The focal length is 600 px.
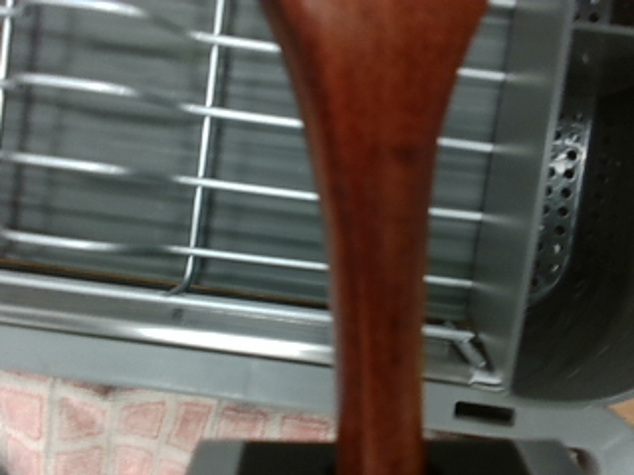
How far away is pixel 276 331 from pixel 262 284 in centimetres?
7.0

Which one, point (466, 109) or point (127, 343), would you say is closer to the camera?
point (127, 343)

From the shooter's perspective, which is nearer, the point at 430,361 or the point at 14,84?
the point at 430,361

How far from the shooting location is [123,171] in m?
0.241

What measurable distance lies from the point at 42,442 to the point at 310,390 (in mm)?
103

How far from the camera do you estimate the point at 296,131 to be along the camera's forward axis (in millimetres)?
283

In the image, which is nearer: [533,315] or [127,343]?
[127,343]

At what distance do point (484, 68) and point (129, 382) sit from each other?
0.197 meters

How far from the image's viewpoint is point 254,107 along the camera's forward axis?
0.925ft

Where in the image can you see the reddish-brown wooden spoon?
(375, 238)

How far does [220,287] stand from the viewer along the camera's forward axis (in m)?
0.284

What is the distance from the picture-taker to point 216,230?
28.6cm

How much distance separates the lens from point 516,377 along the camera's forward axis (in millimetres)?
186

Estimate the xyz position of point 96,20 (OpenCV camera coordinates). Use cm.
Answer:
(-10.7, -10.0, 28.3)

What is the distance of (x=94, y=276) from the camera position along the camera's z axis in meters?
0.280

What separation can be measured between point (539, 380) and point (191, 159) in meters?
0.182

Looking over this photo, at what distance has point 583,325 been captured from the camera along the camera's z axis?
0.719ft

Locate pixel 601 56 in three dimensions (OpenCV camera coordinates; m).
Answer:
(0.087, -0.057, 0.194)
